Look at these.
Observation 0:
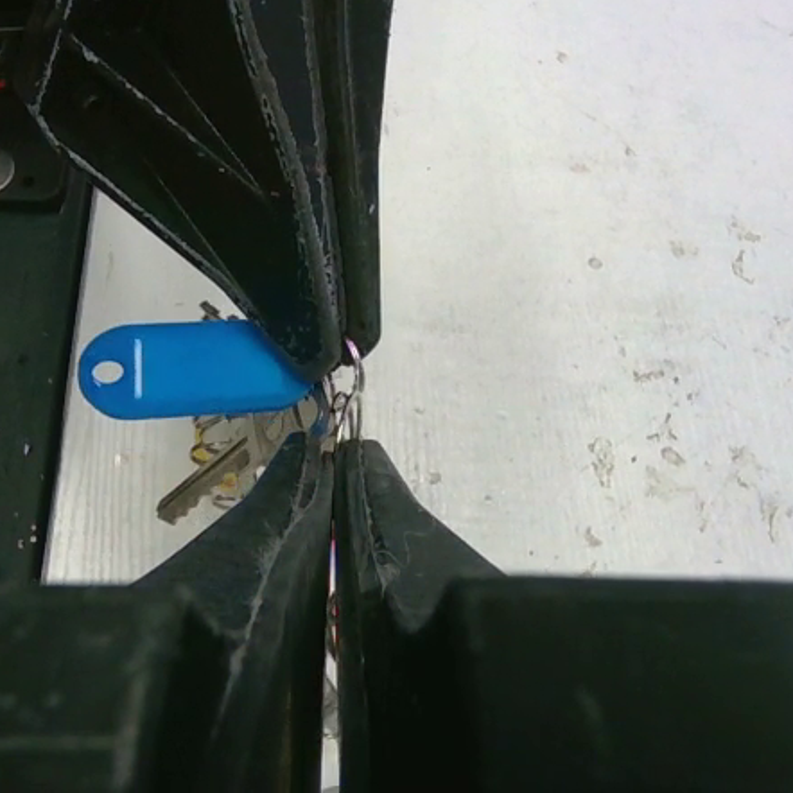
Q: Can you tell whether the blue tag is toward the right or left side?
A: left
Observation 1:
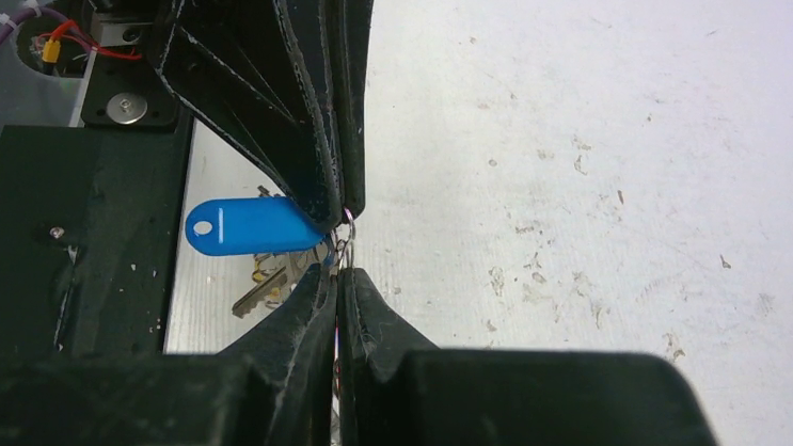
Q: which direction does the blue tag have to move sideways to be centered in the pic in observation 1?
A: right
